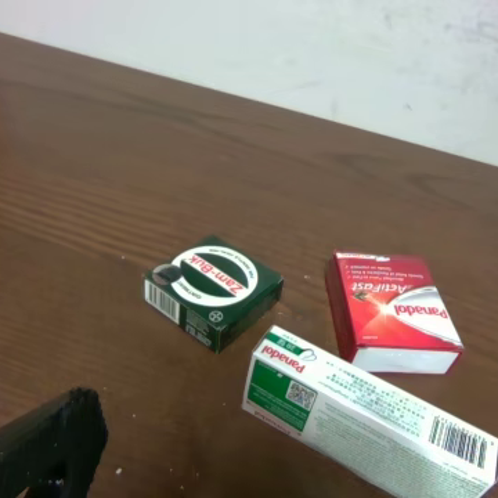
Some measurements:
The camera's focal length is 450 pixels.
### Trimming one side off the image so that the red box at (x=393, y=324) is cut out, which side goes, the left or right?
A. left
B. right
B. right

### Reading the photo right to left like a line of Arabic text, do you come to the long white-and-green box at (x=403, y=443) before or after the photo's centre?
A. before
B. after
A. before

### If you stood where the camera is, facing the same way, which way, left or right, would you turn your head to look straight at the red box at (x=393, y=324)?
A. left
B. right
B. right

